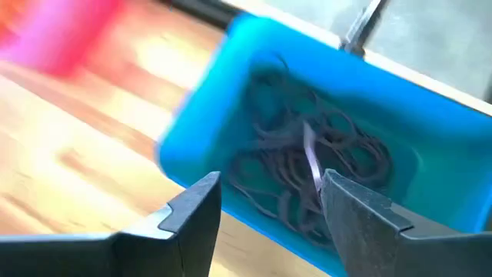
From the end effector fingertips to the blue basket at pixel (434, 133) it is 0.147 m.
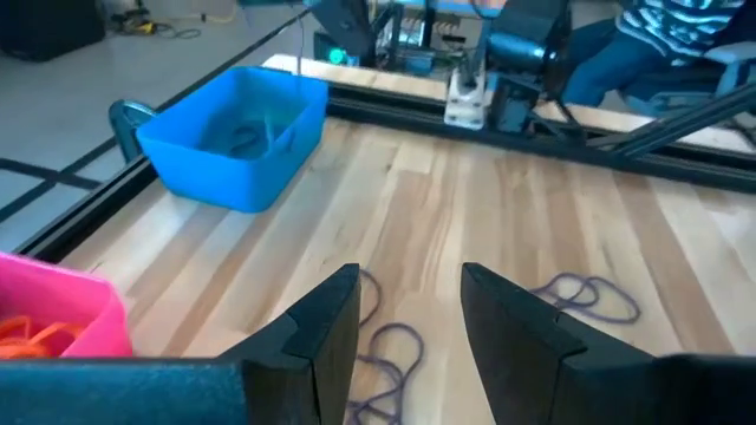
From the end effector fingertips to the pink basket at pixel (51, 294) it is 0.255 m.
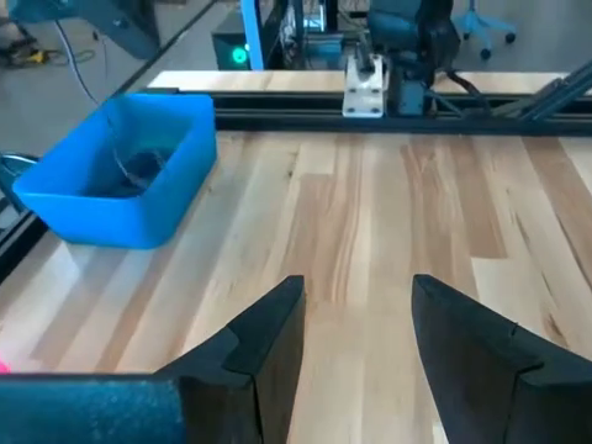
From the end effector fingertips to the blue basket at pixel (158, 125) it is 0.449 m.
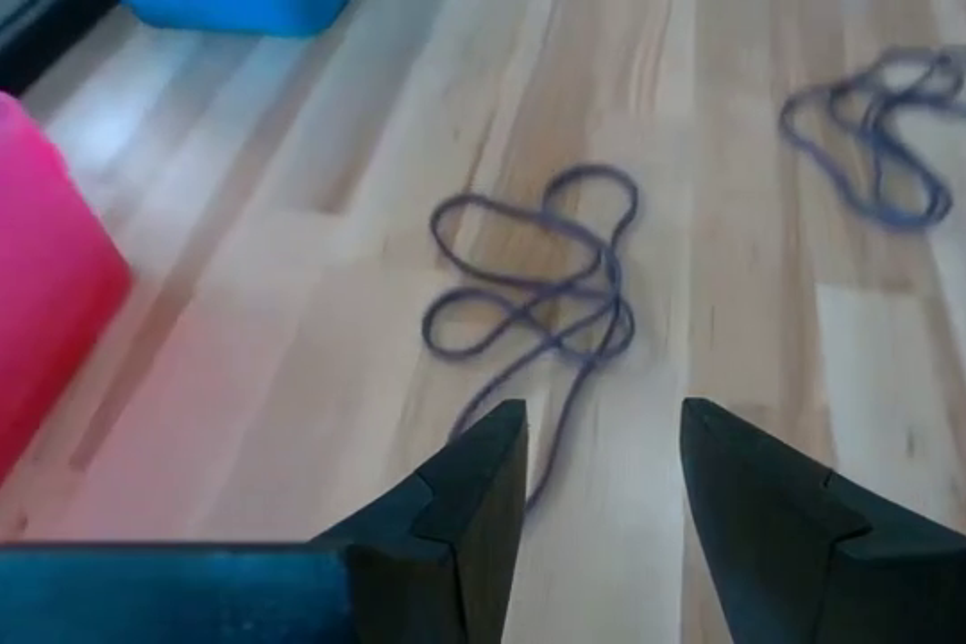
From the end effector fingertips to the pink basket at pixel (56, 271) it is 0.184 m.
